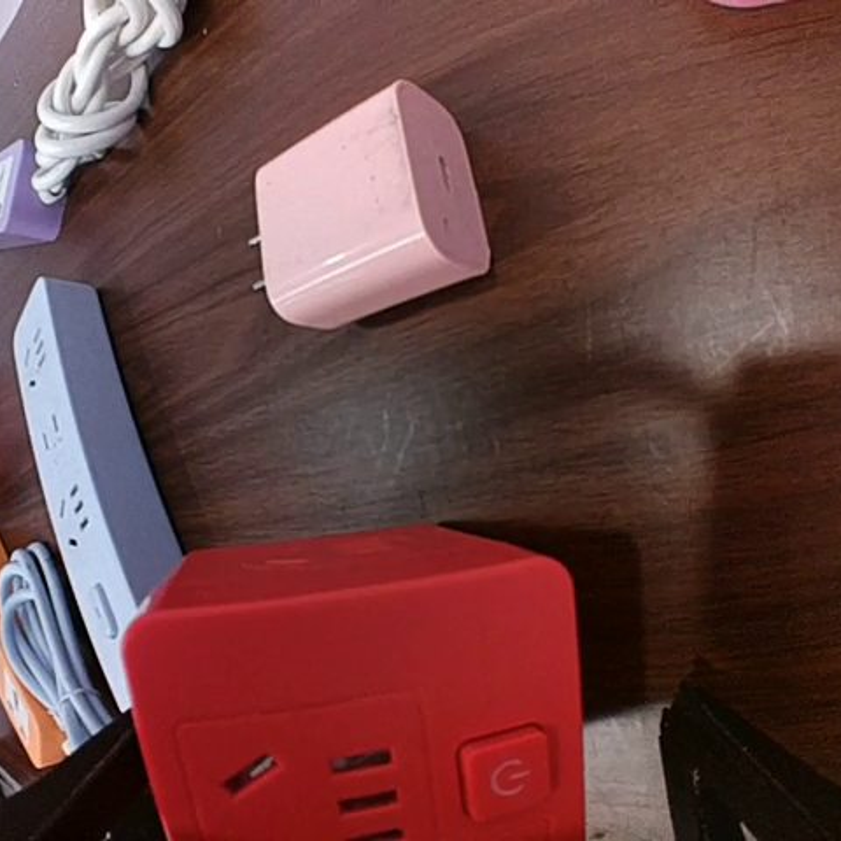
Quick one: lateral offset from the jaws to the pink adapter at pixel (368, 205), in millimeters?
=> 11 millimeters left
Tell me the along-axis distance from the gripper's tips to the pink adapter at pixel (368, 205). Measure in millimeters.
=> approximately 53 millimeters
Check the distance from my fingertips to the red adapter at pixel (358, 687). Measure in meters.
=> approximately 0.037 meters
